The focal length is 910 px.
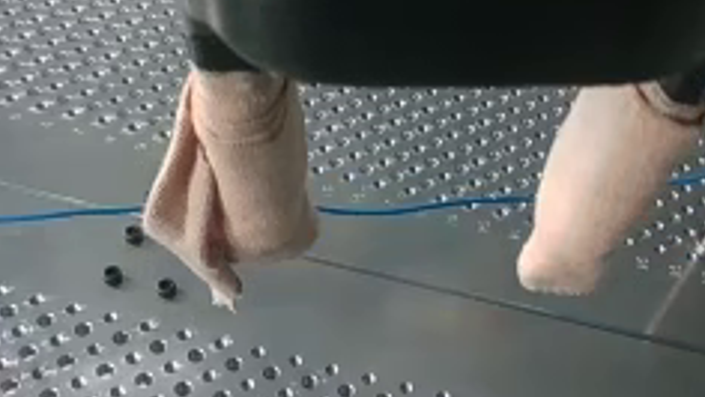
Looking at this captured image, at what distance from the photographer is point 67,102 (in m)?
0.587

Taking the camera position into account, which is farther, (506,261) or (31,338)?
(506,261)

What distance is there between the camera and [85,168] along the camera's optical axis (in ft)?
1.811

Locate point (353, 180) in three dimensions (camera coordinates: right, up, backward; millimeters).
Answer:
(1, 11, -573)

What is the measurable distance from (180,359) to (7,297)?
99mm

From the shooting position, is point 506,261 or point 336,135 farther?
point 336,135

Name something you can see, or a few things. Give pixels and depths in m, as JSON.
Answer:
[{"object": "desk", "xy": [452, 380], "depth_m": 0.482}]

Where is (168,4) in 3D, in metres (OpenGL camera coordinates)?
(-0.135, 0.143, -0.667)

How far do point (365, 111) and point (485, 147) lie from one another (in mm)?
85

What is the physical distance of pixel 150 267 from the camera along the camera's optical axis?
509 millimetres

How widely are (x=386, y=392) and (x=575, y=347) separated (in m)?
0.113

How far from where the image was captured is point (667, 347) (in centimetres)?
51.3

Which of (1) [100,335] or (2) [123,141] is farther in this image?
(2) [123,141]

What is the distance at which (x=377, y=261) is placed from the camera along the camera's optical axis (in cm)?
53.0

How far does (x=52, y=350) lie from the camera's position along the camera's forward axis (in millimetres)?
466

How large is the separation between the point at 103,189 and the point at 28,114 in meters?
0.080

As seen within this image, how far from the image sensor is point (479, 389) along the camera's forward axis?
1.575ft

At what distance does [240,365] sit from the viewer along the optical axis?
0.474 metres
